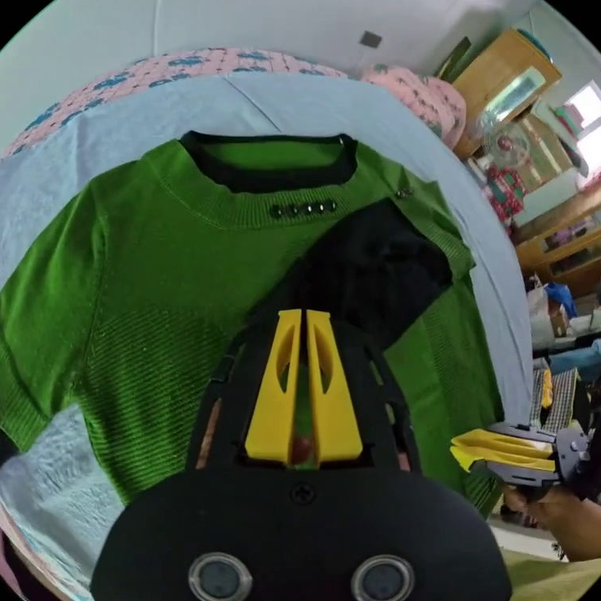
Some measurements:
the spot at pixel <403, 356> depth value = 21.0 centimeters
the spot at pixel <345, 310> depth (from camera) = 19.7 centimeters
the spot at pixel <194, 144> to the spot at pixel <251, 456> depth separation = 14.1 centimeters
